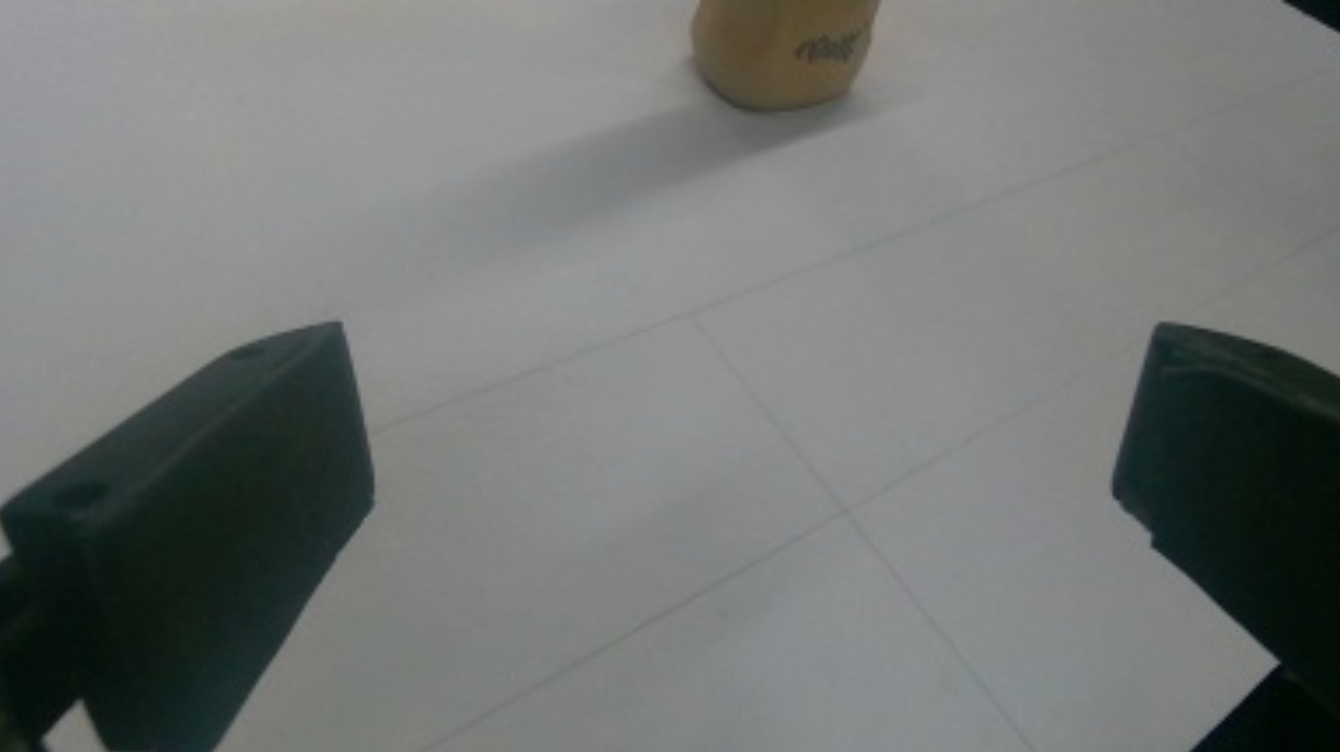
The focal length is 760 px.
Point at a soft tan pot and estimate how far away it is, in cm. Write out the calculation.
Location: (778, 47)
Edges: (694, 54), (865, 54)
Apparent span = 865 - 694 = 171 px
Real span ~ 8.0 cm
Depth = focal length * real span / apparent span = 760 * 8.0 / 171 = 35.6 cm
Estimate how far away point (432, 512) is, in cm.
21.9
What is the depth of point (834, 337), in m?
0.285
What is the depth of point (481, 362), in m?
0.253
